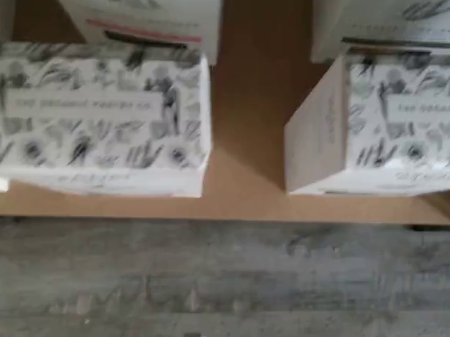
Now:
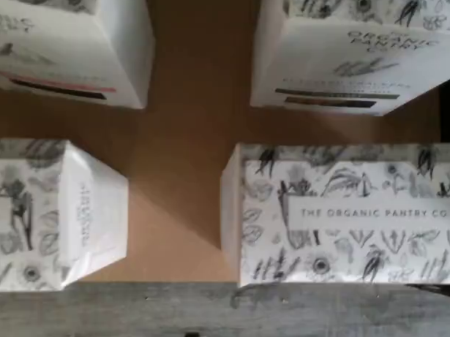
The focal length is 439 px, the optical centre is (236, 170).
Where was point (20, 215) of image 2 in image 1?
[170, 106]
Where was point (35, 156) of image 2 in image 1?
[179, 59]
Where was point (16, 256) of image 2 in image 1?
[166, 140]
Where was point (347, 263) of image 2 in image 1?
[436, 151]
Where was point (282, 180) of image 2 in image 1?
[381, 81]
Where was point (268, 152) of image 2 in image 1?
[368, 59]
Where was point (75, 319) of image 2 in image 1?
[147, 261]
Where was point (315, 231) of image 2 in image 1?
[410, 123]
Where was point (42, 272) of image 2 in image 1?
[186, 154]
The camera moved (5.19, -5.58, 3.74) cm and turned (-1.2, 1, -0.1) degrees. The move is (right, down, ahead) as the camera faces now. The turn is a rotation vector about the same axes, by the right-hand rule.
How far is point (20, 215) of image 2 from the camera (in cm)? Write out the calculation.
In image 1: (170, 106)
Lens distortion: small
Without the rotation = (170, 106) rotated by (1.2, -1, 0.1) degrees = (162, 96)
Shift in x = 162 - 20 = 142 px
Pixels from centre = 162 - 236 = -74 px
Depth = (focal length * move right - pixels from centre * move ahead) / shift = (439 * 5.19 - (-74) * 3.74) / 142 = (2278.41 - (-276.76)) / 142 = 2555.17 / 142 = 18.0 cm
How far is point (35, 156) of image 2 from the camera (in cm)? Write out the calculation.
In image 1: (179, 59)
Lens distortion: small
Without the rotation = (179, 59) rotated by (1.2, -1, 0.1) degrees = (171, 49)
Shift in x = 171 - 35 = 136 px
Pixels from centre = 171 - 236 = -65 px
Depth = (focal length * move right - pixels from centre * move ahead) / shift = (439 * 5.19 - (-65) * 3.74) / 136 = (2278.41 - (-243.1)) / 136 = 2521.51 / 136 = 18.5 cm
